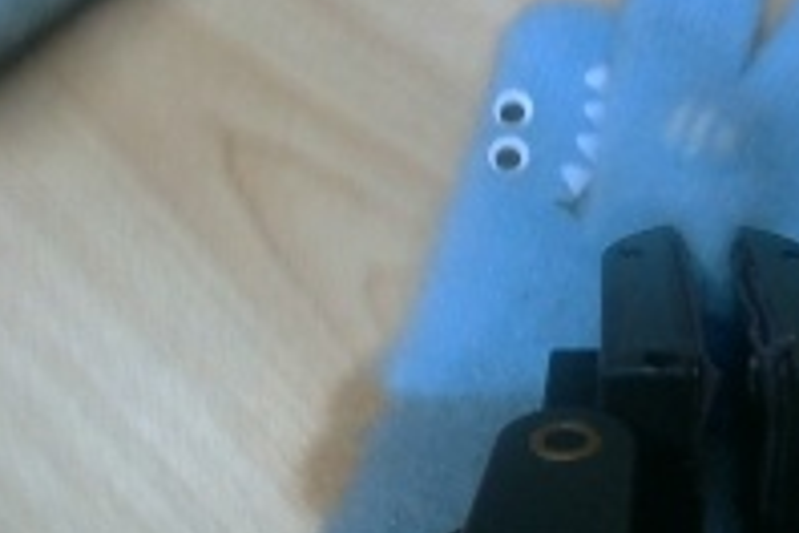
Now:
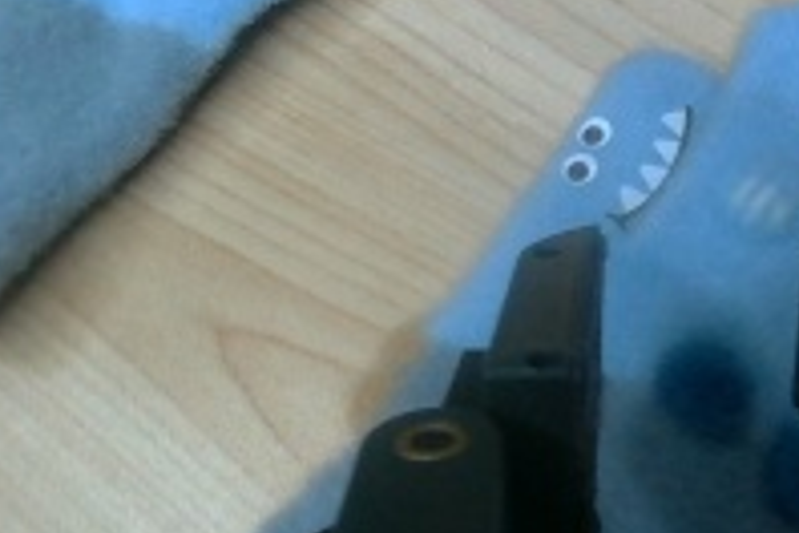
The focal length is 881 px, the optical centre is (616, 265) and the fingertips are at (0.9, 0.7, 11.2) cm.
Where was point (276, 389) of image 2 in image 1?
[283, 208]
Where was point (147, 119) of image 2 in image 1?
out of view
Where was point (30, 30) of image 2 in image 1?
out of view
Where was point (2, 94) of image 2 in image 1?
out of view
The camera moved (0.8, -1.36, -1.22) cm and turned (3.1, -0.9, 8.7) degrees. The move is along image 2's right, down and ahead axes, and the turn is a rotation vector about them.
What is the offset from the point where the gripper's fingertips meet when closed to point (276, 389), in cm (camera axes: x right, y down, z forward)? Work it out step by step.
Same point in image 1: (283, 208)
Lens distortion: small
Without the rotation = (283, 208) rotated by (-3.1, 0.9, -8.7) degrees = (298, 305)
Disparity in y = 305 - 389 = -84 px
Pixels from centre = 305 - 265 = 40 px
Depth = (focal length * move down - pixels from centre * move ahead) / disparity = (881 * (-1.36) - 40 * (-1.22)) / (-84) = (-1198.16 - (-48.8)) / (-84) = -1149.36 / (-84) = 13.7 cm
Right of the camera = (x - centre x) * depth / focal length = (276 - 616) * 13.7 / 881 = -5.3 cm
Down from the camera = (y - centre y) * depth / focal length = (389 - 265) * 13.7 / 881 = 1.9 cm
From the fingertips = (right, down, depth) - fingertips = (-5.3, 1.9, 13.7) - (0.9, 0.7, 11.2) = (-6.2, 1.2, 2.5) cm
Between the fingers? no
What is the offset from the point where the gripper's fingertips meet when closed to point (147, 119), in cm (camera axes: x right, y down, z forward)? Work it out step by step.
Same point in image 1: out of view, so can't triangulate
Estimated depth ≈ 14.8 cm
Right of the camera = (x - centre x) * depth / focal length = (147 - 616) * 14.8 / 881 = -7.9 cm
Down from the camera = (y - centre y) * depth / focal length = (119 - 265) * 14.8 / 881 = -2.5 cm
From the fingertips = (right, down, depth) - fingertips = (-7.9, -2.5, 14.8) - (0.9, 0.7, 11.2) = (-8.8, -3.2, 3.6) cm
Between the fingers? no
